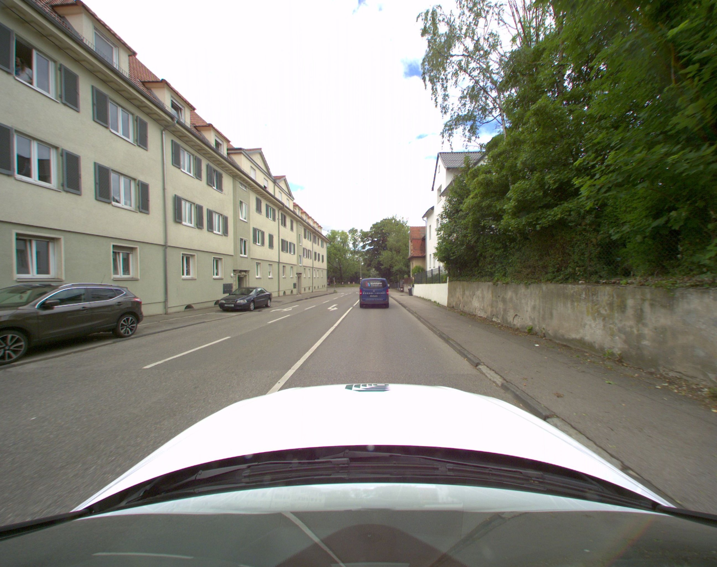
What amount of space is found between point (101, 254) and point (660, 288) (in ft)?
52.6

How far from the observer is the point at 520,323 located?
811 cm

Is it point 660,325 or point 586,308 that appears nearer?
point 660,325

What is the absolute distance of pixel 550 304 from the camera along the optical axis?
6711 millimetres

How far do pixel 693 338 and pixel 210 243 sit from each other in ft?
65.6

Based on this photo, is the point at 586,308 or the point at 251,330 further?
the point at 251,330

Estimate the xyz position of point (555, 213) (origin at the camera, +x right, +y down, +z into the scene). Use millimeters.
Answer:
(4379, -1542, 6135)

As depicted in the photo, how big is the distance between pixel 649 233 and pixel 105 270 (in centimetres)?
1607

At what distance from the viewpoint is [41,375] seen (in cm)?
493

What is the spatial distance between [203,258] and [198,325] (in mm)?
7307

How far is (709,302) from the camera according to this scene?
3502 millimetres

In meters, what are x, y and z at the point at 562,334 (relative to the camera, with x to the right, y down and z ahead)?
(4.66, 1.22, 6.29)

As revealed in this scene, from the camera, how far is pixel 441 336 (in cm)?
763

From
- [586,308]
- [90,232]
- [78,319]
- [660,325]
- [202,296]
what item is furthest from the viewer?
[202,296]

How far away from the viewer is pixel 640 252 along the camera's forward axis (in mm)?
4913

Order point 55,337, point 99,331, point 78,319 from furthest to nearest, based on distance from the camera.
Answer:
point 99,331 > point 78,319 > point 55,337

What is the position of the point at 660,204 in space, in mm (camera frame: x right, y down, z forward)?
(5157, -1322, 4652)

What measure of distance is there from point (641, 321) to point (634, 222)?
1791 millimetres

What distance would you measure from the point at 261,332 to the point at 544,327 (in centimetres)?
826

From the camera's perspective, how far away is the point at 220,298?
727 inches

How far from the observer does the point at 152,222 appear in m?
12.7

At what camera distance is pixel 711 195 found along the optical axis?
413 cm

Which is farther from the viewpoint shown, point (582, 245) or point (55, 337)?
point (55, 337)
